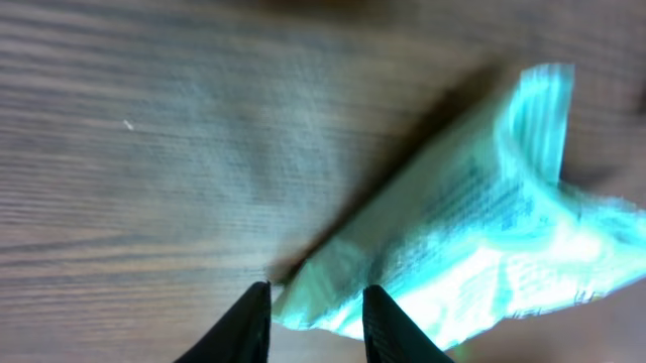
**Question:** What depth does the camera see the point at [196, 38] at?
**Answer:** 0.066 m

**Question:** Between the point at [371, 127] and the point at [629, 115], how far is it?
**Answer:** 0.069 m

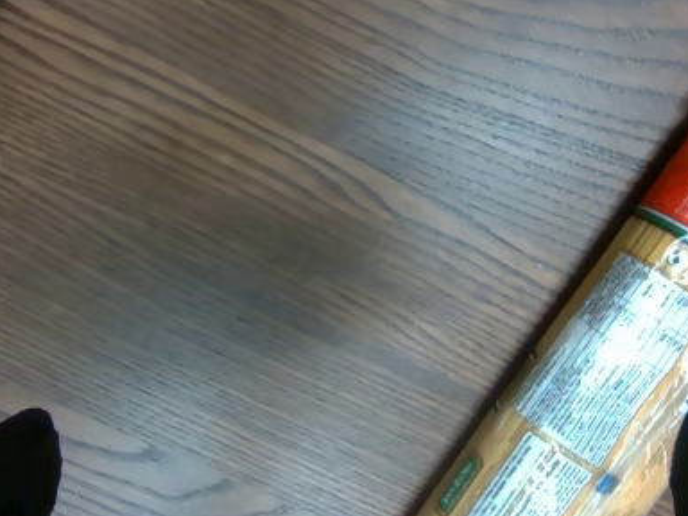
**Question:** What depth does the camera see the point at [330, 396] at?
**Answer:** 0.273 m

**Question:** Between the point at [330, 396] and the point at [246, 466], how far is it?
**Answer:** 0.054 m

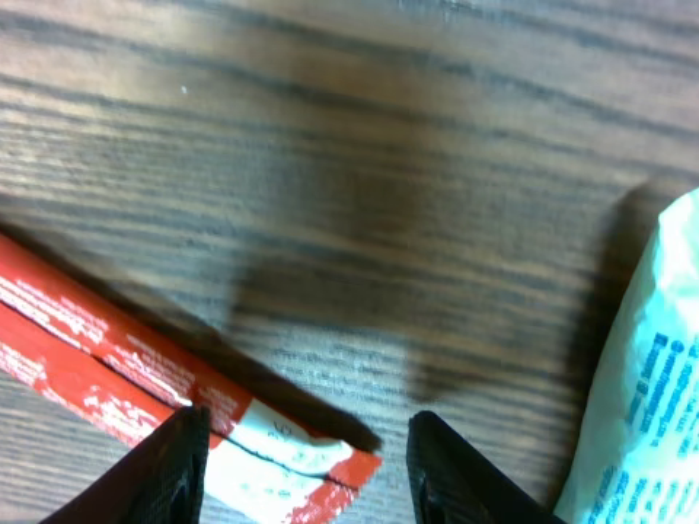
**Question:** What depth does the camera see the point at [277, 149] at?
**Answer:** 0.088 m

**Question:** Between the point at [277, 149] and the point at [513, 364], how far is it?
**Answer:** 0.066 m

